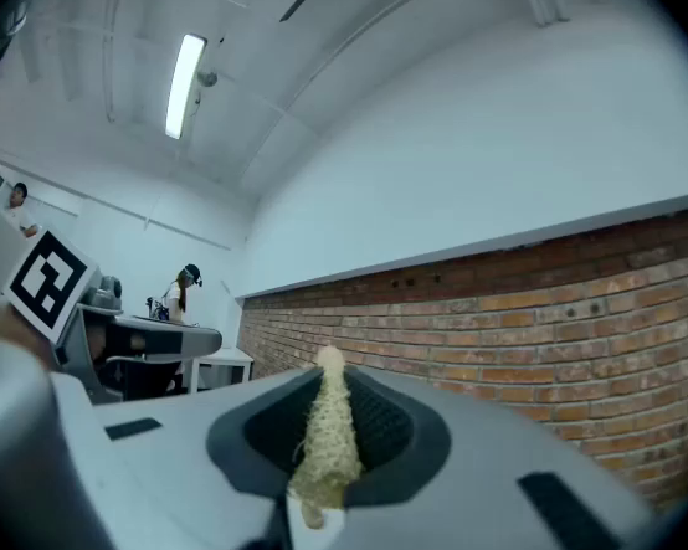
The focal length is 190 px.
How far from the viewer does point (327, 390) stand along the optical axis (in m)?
0.099

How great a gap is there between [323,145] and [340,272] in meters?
1.403

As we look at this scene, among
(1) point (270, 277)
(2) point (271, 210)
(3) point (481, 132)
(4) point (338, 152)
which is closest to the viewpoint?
(3) point (481, 132)

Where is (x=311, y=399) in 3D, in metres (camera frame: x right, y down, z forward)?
(-0.018, 0.070, 0.093)

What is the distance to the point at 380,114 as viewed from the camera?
1062 millimetres

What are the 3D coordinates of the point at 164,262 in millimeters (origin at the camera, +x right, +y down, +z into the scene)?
(-2341, -162, 1861)

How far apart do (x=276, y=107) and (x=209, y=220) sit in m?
1.821

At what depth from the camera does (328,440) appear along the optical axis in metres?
0.075

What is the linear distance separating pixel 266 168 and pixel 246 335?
2.208 m

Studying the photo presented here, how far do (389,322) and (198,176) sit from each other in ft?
10.891

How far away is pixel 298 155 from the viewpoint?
203.6 cm

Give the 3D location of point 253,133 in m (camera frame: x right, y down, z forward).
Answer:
(-1.030, -1.657, 1.738)

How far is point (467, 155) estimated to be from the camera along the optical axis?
57.6 centimetres

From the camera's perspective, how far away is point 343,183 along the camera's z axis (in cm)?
113.0

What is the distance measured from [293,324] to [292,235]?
0.703 m

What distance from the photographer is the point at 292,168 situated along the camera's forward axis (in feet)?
6.665

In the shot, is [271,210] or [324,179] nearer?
[324,179]

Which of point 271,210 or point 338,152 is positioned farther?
point 271,210

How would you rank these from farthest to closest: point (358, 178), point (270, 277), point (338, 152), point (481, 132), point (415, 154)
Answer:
1. point (270, 277)
2. point (338, 152)
3. point (358, 178)
4. point (415, 154)
5. point (481, 132)

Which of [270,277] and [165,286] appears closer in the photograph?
[270,277]

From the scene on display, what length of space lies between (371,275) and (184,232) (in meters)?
2.672

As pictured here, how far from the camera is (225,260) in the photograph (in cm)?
243.5

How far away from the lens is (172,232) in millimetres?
1962
